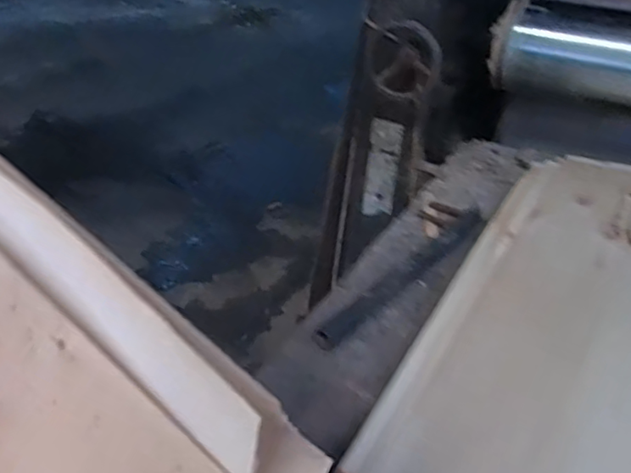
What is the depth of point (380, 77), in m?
1.21
